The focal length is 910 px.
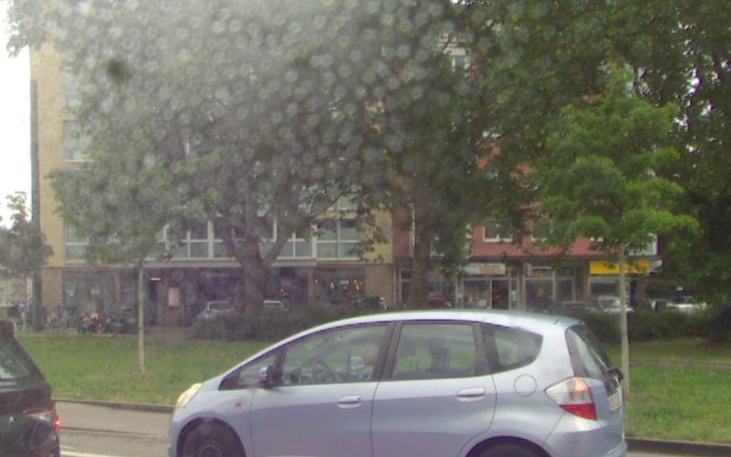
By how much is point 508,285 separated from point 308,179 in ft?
106

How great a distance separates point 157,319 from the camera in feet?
167

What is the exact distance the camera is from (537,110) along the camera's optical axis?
23.9m

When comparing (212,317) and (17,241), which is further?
(212,317)

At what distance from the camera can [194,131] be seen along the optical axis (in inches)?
1598

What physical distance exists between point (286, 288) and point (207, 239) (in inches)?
211

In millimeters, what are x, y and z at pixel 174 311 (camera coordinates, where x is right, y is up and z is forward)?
(-10716, -4418, 49878)

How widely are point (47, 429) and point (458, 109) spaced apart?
22645mm

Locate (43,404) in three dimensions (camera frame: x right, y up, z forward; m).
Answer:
(-1.53, -0.80, 4.12)

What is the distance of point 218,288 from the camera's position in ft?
169

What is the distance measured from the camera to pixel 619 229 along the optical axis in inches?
555

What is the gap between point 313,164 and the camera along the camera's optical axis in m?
26.6

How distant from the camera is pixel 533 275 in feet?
175

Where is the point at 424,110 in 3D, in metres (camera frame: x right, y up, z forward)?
(1.86, 3.78, 31.61)

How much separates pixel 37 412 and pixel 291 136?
24096 millimetres

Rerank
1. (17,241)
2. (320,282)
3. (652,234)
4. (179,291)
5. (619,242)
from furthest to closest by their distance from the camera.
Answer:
(320,282) > (179,291) > (17,241) > (619,242) > (652,234)

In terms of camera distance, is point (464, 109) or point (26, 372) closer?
point (26, 372)

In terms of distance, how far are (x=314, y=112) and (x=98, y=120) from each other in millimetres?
12853

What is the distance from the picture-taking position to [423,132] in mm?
27223

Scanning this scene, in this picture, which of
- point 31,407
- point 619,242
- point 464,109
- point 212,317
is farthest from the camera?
point 212,317

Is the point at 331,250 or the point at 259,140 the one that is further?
the point at 331,250

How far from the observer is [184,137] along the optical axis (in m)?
43.1

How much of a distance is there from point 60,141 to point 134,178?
33.4 metres
